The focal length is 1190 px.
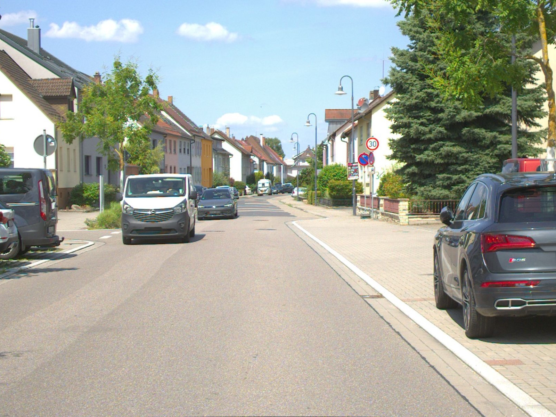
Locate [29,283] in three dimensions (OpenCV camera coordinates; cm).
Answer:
(-408, 122, 1958)

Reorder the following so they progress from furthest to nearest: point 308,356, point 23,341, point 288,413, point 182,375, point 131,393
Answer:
point 23,341, point 308,356, point 182,375, point 131,393, point 288,413

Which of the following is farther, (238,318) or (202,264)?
(202,264)

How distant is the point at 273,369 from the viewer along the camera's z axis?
9983 mm

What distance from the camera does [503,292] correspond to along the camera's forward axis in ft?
36.2

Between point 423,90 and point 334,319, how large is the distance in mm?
32530

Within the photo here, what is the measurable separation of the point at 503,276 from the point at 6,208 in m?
14.2

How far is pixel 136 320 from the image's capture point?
44.3ft

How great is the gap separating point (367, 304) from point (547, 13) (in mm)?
4369

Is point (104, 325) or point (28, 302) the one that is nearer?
point (104, 325)

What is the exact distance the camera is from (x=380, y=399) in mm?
8566

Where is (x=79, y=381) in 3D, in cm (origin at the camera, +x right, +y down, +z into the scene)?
(-155, 134, 932)

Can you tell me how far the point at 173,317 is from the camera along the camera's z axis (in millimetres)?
13897

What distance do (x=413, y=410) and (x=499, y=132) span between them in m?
37.4

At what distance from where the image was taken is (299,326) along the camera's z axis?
43.2ft

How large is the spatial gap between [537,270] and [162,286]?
27.6ft

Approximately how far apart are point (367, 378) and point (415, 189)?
37.6m

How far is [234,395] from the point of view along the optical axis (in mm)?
8704

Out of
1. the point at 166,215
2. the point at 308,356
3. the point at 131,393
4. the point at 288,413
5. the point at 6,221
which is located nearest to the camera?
the point at 288,413

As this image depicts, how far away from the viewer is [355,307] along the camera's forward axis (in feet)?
49.9

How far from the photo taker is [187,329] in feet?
41.9

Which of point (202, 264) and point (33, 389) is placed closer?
point (33, 389)

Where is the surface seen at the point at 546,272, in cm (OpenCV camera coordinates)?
(247, 59, 1096)
